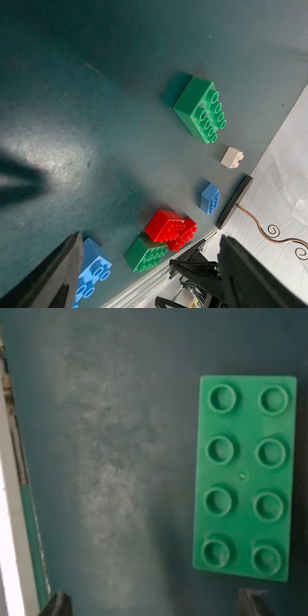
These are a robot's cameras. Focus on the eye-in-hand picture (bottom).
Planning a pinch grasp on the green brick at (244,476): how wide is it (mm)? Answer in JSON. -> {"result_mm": 32}
